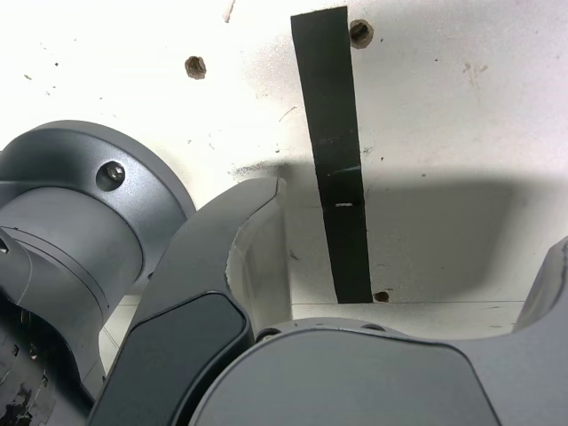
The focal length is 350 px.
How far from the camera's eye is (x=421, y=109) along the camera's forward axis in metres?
0.13

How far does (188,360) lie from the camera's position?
63 mm

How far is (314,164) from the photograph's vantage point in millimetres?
154

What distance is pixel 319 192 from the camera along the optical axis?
0.16 metres

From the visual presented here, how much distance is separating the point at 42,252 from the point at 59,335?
0.03 meters

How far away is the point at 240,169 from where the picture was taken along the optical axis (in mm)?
161

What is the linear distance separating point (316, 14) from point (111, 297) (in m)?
0.14

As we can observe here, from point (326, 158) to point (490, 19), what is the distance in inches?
2.92

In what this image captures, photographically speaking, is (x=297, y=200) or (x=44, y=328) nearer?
(x=44, y=328)

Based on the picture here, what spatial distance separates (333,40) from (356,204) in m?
0.07

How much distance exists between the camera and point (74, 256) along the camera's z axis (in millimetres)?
131

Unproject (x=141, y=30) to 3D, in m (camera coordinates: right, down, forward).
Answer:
(-0.054, -0.070, 0.132)

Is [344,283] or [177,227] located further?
[344,283]

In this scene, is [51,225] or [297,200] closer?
[51,225]

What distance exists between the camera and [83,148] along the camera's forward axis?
150 mm

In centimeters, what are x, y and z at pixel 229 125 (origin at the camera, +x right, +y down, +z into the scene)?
(-2.2, -3.8, 14.9)

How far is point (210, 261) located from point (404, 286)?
0.451 ft

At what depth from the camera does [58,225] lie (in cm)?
13.5

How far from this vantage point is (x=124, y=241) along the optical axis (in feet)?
0.51

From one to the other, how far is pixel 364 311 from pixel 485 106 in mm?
127

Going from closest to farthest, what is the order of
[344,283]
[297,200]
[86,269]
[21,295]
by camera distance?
[21,295], [86,269], [297,200], [344,283]

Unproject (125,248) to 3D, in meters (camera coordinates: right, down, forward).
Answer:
(-0.070, 0.016, 0.155)

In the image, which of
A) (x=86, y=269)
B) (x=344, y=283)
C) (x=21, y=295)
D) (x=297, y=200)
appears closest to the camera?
(x=21, y=295)
